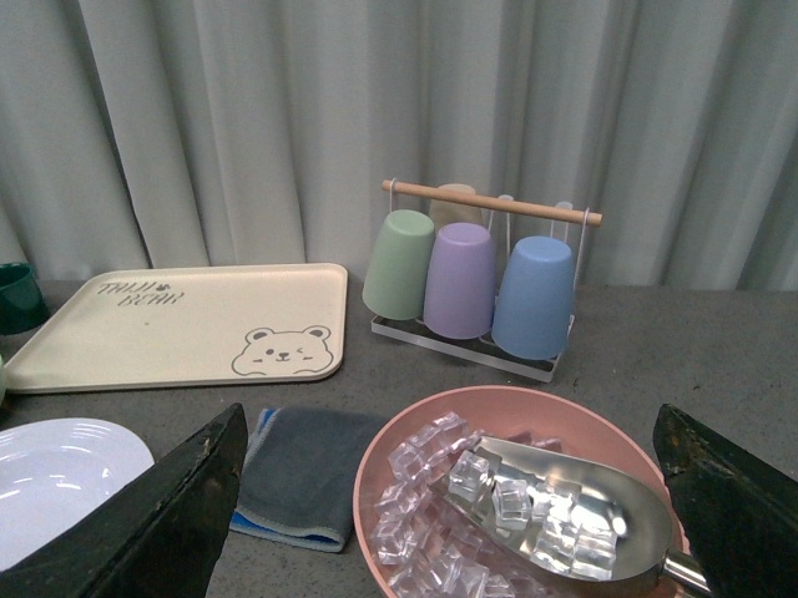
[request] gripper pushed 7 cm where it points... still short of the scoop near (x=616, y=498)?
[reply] yes
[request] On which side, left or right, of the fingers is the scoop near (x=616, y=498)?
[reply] right
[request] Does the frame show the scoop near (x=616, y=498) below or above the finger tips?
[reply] below
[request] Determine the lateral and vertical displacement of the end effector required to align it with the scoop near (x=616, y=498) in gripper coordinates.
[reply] 12.5 cm right / 18.6 cm down
